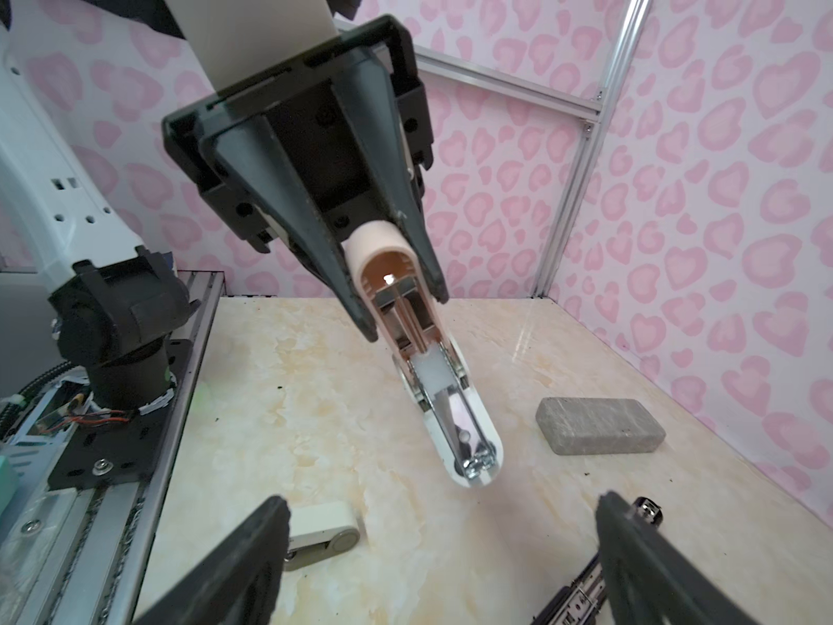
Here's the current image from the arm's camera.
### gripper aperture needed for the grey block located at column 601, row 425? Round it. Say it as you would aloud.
seven centimetres

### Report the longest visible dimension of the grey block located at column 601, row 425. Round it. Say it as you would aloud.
seventeen centimetres

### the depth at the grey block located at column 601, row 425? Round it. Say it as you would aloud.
forty-five centimetres

